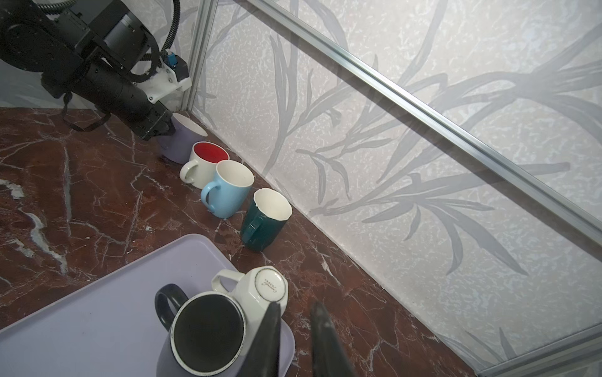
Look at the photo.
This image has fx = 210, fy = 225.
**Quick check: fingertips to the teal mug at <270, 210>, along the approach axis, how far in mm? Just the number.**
305

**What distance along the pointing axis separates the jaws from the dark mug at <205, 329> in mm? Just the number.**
82

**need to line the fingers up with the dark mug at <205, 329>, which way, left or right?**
left

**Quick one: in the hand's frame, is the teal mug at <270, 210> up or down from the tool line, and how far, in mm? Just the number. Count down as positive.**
140

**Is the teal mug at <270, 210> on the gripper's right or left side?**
left

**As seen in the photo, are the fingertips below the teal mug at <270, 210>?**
yes

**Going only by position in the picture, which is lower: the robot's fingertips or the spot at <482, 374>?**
the spot at <482, 374>

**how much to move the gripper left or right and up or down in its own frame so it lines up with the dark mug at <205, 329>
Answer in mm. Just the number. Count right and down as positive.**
[-93, 143]

